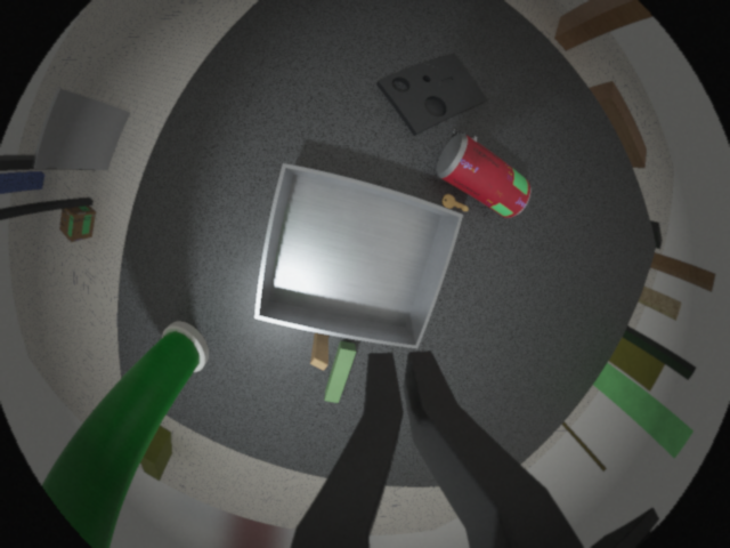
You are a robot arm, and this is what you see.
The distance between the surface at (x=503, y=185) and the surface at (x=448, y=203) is 3.2 inches.
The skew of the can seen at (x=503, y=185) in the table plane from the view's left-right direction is 23 deg.
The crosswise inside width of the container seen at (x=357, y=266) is 6.7 inches.
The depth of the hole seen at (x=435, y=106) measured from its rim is 0.5 inches.
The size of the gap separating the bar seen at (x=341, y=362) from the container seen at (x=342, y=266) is 1.5 inches.
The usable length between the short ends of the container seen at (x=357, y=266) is 7.9 inches.
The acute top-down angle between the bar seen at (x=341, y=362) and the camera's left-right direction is 73 deg.
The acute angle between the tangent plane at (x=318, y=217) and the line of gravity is 90 deg.
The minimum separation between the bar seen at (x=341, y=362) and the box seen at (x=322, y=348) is 0.8 inches.
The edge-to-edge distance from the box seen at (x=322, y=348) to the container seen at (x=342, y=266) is 1.0 inches.
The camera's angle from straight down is 17 deg.
